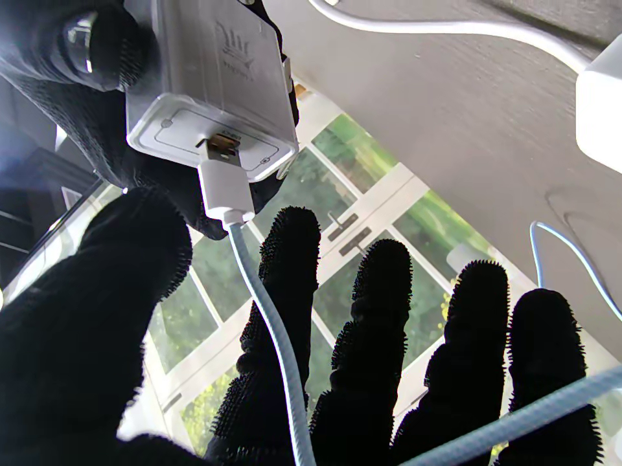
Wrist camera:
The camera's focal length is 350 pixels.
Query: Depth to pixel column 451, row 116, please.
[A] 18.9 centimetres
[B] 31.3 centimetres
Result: B
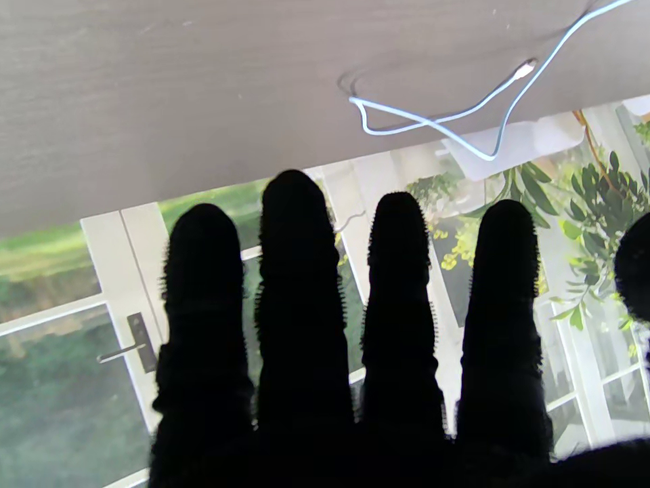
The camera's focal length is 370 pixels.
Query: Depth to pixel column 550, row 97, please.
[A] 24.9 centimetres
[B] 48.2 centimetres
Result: B
